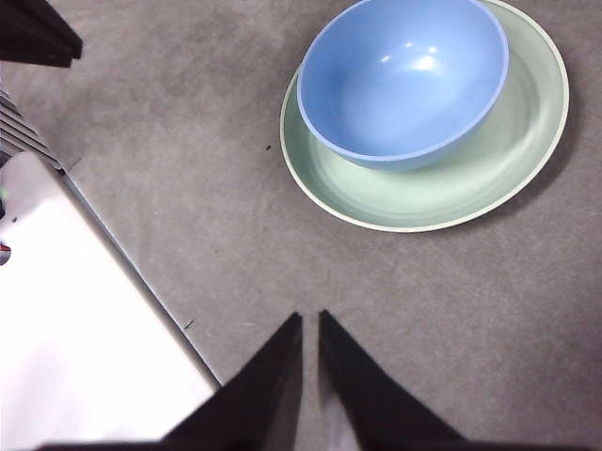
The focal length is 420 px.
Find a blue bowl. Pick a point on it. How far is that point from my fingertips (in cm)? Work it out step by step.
Where the fingertips would meet: at (311, 325), depth: about 12.3 cm
Blue bowl: at (402, 75), depth: about 33.4 cm
Forward = object depth - fingertip depth = 33.4 - 12.3 = 21.1 cm
Right of the fingertips: about 7.2 cm
Down from the fingertips: about -14.6 cm
Straight-line distance = sqrt(forward^2 + right^2 + down^2) = sqrt(21.1^2 + 7.2^2 + (-14.6)^2) = 26.6 cm
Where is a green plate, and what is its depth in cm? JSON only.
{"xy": [456, 190], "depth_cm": 29.4}
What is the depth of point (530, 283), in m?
0.264
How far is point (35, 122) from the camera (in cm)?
46.9
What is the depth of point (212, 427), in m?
0.069
